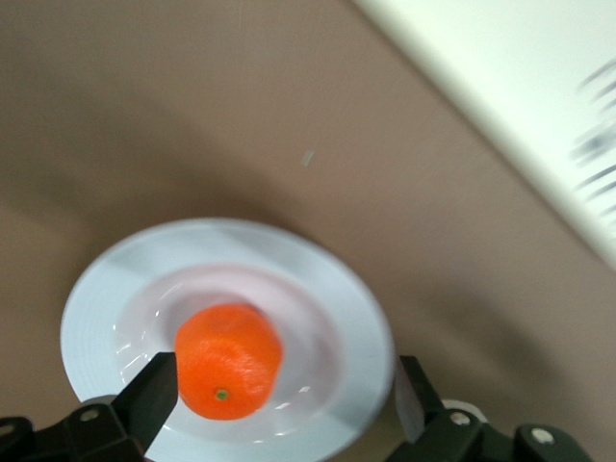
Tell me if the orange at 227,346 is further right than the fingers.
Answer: No.
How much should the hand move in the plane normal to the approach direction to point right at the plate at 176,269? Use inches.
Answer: You'd move 2.9 in left and 1.4 in up.
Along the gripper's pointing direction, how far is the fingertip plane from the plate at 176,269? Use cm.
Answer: Close to 6.9 cm.
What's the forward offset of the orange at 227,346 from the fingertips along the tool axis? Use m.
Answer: 0.054 m or so.
